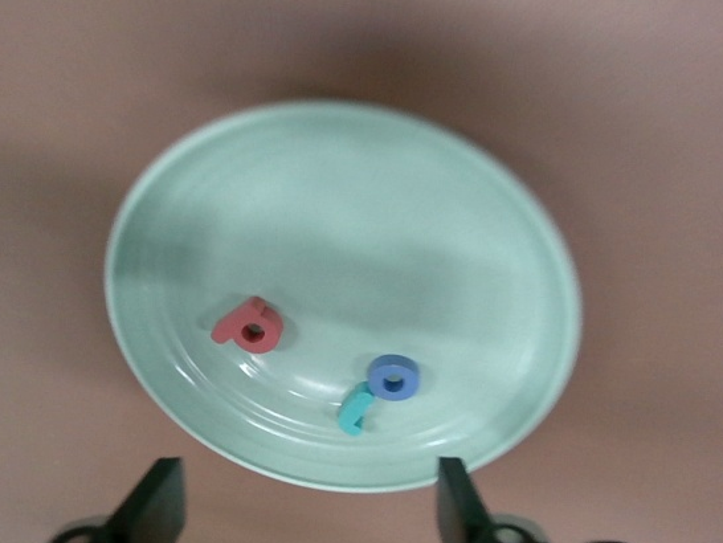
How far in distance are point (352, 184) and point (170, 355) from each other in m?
0.125

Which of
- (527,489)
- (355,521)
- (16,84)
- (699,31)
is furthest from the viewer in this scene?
(355,521)

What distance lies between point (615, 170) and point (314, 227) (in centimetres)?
12.1

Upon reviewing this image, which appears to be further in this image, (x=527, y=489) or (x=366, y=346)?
(x=527, y=489)

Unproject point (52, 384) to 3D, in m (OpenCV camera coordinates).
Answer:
(-0.180, 0.066, 0.289)

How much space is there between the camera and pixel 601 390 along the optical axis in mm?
255

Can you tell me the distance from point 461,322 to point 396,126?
96mm

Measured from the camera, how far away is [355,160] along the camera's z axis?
20.1 cm

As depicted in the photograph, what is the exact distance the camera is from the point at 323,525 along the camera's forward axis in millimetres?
331

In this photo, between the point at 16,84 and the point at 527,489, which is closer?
the point at 16,84

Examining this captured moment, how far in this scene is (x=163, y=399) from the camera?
24.6cm

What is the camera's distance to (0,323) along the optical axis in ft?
0.882

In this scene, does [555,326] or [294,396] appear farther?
[294,396]

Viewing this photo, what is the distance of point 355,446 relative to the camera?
270 millimetres

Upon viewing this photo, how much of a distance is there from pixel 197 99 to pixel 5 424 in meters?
0.254

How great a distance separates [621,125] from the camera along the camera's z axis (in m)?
0.192

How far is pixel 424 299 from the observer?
0.759 ft

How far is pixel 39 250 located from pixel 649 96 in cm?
27.1

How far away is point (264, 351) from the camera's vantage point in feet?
0.801

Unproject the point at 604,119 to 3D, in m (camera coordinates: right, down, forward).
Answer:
(0.089, -0.056, 0.192)

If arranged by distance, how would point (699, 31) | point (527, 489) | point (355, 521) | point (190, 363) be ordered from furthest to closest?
1. point (355, 521)
2. point (527, 489)
3. point (190, 363)
4. point (699, 31)

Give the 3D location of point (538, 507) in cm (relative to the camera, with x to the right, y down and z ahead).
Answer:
(10.4, 14.0, 30.2)

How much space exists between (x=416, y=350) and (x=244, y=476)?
0.150m
